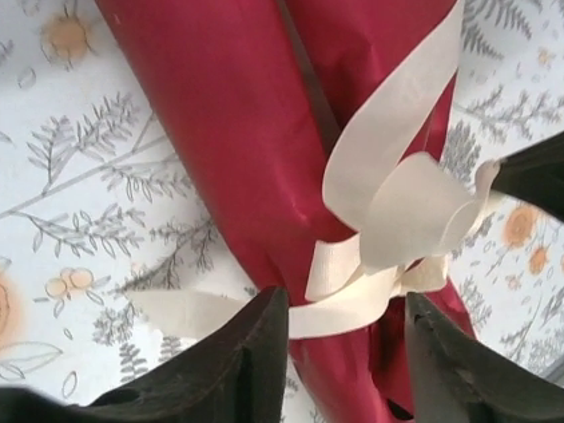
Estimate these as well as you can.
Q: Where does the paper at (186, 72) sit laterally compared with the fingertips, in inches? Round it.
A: Roughly 2 in to the left for the paper at (186, 72).
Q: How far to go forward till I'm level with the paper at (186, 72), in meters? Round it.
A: Looks like 0.09 m.
